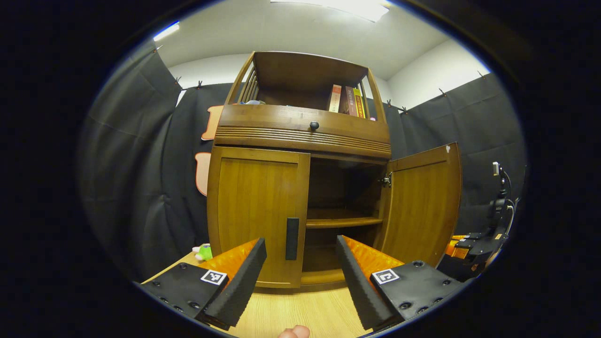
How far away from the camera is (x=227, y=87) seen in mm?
965

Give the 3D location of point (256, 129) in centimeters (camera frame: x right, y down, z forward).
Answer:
(-12.7, -14.0, 41.4)

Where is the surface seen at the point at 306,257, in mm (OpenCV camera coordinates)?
(37, 503, 658)

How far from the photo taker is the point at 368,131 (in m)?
0.459

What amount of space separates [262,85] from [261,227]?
92.3 centimetres

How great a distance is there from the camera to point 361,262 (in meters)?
0.091

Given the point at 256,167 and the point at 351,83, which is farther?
the point at 351,83

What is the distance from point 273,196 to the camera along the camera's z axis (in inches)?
15.77

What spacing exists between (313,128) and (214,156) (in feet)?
0.991

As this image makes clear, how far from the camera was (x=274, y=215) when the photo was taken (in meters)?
0.397

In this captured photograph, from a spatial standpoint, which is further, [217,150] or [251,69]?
[251,69]

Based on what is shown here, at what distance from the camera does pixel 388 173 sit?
44.1 cm

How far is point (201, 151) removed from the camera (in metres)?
0.886

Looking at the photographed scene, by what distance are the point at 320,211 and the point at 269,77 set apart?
2.935ft

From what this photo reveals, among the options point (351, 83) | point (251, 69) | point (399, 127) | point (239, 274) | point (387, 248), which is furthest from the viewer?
point (399, 127)

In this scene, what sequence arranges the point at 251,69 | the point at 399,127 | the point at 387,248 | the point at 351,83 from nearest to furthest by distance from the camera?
the point at 387,248 < the point at 251,69 < the point at 351,83 < the point at 399,127

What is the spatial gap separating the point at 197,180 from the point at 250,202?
2.429 feet

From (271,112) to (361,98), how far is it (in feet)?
1.681

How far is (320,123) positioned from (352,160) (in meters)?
0.166

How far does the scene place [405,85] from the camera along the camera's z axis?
1157mm

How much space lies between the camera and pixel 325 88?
82.4 centimetres

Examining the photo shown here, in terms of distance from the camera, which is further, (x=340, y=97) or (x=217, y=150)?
(x=340, y=97)

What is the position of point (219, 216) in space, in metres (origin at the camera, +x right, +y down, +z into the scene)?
(-0.228, 0.145, 0.367)
